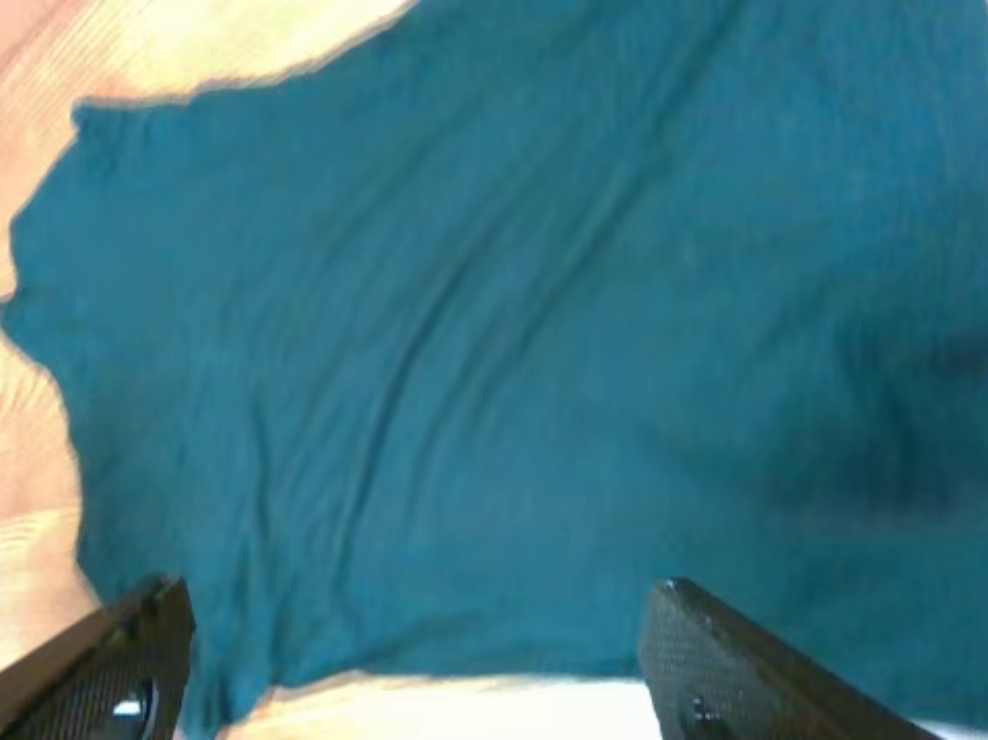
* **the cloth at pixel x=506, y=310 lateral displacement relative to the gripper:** Right by 0.047 m
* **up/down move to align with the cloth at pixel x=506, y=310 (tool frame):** Down by 0.052 m
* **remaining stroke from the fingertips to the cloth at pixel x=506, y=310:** 0.271 m
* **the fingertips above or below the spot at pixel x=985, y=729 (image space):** Above
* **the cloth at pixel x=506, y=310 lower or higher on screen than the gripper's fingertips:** Higher
